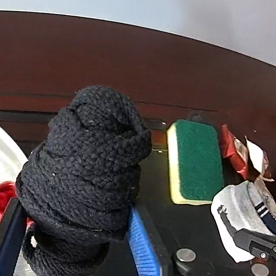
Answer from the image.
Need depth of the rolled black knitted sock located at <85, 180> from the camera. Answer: About 9.6 centimeters from the camera.
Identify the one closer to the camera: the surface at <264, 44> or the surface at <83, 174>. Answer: The surface at <83, 174>, I think.
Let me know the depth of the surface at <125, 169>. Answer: Looks like 10.4 centimeters.
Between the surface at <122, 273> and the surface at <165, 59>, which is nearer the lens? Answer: The surface at <122, 273>.
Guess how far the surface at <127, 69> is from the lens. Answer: About 43.7 centimeters.
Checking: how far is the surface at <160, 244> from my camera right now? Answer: Looks like 8.5 centimeters.
